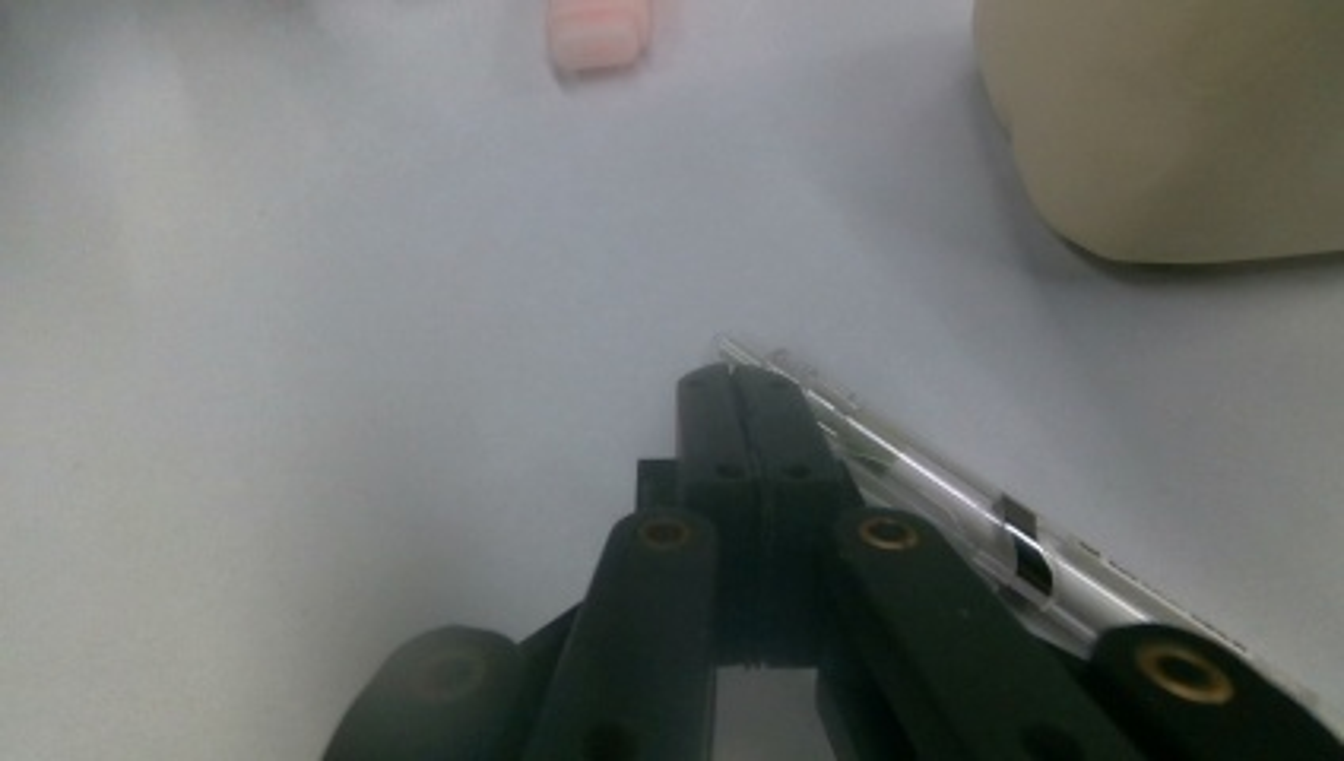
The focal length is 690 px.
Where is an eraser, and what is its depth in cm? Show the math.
Position in the image: (594, 42)
Opposite edges: (549, 36), (648, 36)
Size in pixels = 648 − 549 = 99 px
Actual size ≈ 2.4 cm
Distance = focal length × actual size ÷ size in pixels = 690 × 2.4 ÷ 99 = 16.7 cm
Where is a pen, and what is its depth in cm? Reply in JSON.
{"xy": [1069, 594], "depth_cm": 8.3}
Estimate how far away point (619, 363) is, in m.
0.14
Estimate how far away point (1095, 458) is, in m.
0.11
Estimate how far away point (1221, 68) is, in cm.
8.6
